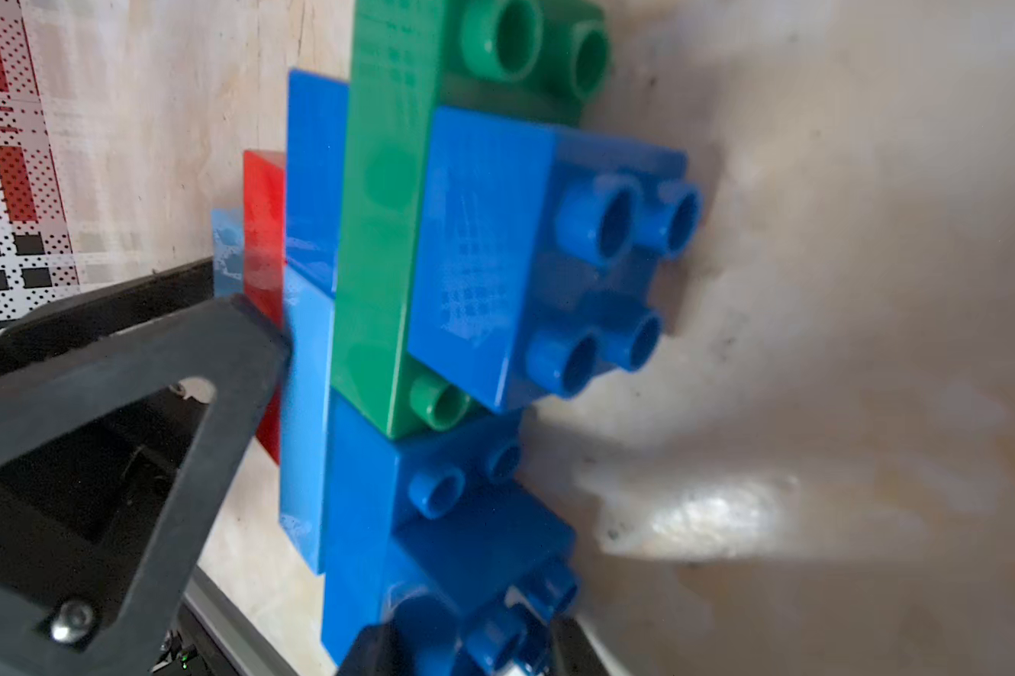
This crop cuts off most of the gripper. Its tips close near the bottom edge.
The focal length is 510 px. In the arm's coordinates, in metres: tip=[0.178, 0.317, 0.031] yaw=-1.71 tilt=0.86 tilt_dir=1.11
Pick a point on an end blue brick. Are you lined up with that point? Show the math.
End blue brick: pixel (472, 555)
Where the gripper would land if lowered straight down: (466, 664)
Gap right in the picture ≈ 0.002 m
Gap up in the picture ≈ 0.022 m
Picture right, in the arm's axes = (cos(yaw), sin(yaw)) = (cos(-1.71), sin(-1.71)) = (-0.139, -0.990)
Picture up, in the arm's axes = (-sin(yaw), cos(yaw)) = (0.990, -0.139)
Move = gap right × picture right + gap up × picture up = 0.002 × (-0.139, -0.990) + 0.022 × (0.990, -0.139) = (0.022, -0.005) m
Target = tip + move = (0.178, 0.317) + (0.022, -0.005) = (0.200, 0.312) m
Length of the move = √(0.022² + (-0.005)²) = 0.023 m
Lined up (within 0.02 m)? 0.023 ≥ 0.02, so no
